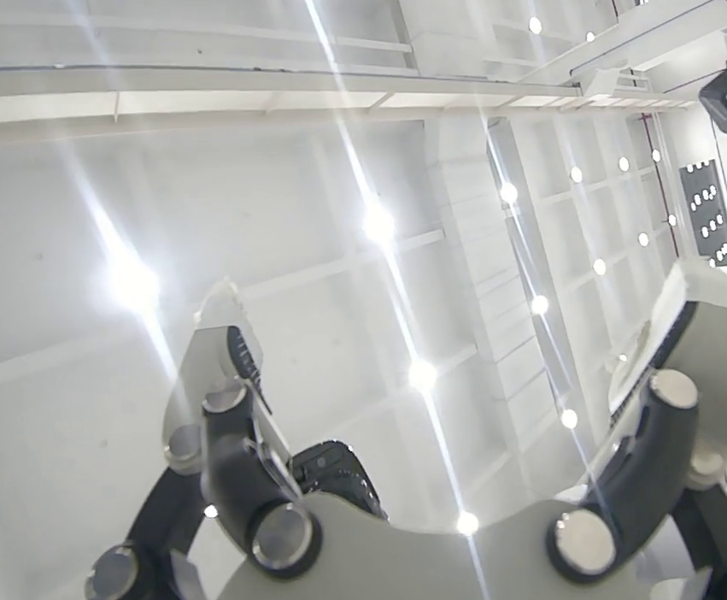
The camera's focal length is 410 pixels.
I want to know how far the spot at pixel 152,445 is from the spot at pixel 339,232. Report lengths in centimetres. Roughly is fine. Around 183 cm, point to point.
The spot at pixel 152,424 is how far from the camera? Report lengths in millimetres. 2499 mm.
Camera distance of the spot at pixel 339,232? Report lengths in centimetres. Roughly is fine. The camera is 322 cm from the spot at pixel 339,232.
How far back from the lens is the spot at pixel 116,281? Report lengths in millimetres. Around 2389 mm.
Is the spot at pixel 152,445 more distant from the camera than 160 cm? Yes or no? Yes
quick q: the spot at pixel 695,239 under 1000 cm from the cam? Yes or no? Yes
